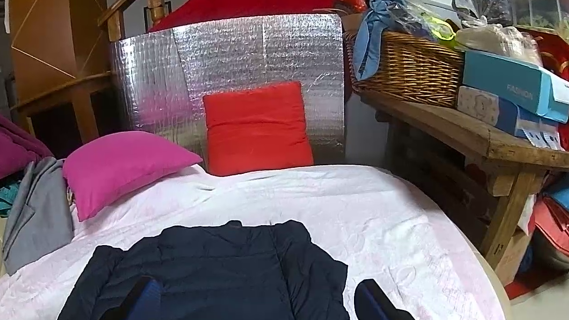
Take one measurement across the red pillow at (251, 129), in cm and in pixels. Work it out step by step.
True size ~ 39.3 cm
Endpoints: (207, 135), (305, 123)
Apparent size = sqrt((305 - 207)**2 + (135 - 123)**2) = 99 px
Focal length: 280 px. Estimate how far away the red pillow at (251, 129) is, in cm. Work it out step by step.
Distance from the camera = focal length * true size / apparent size = 280 * 39.3 / 99 = 111.2 cm
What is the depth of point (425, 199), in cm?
70.3
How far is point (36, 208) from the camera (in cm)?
69.5
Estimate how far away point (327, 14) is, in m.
0.92
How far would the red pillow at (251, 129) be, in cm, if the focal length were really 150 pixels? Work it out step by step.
Distance from the camera = focal length * true size / apparent size = 150 * 39.3 / 99 = 59.5 cm
